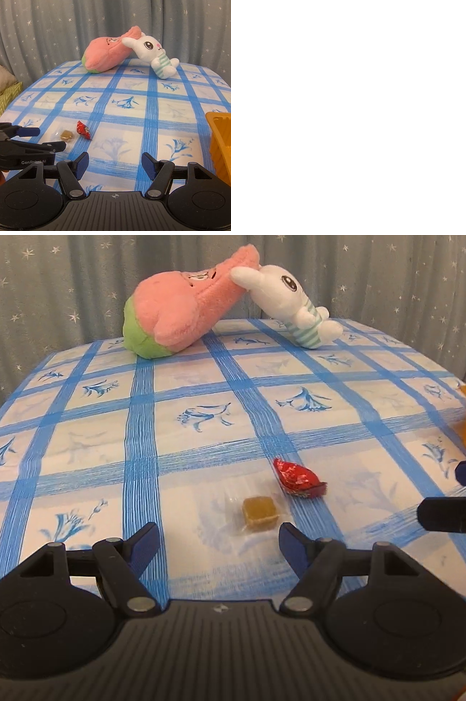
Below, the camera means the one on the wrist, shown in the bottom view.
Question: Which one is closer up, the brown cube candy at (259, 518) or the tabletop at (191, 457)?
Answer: the brown cube candy

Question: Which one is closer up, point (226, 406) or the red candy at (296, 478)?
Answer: the red candy at (296, 478)

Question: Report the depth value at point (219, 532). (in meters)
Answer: 0.169 meters

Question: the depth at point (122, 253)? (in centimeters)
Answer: 41.0 centimeters

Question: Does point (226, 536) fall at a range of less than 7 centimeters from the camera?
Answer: no

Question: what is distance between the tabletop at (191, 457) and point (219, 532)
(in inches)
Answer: 2.9 inches

